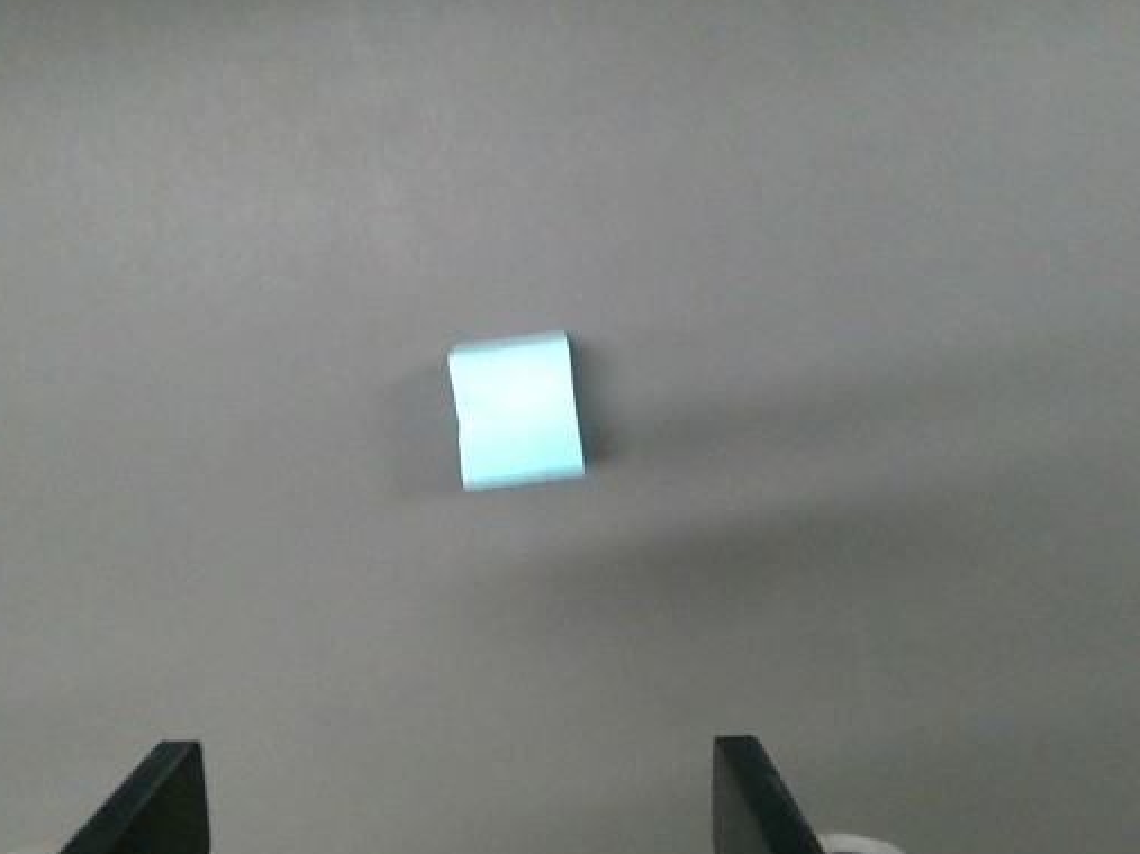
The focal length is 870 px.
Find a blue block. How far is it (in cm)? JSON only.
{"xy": [513, 383], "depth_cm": 40.4}
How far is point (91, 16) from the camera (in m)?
0.427
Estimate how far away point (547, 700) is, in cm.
50.0
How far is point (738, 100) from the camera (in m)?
0.431
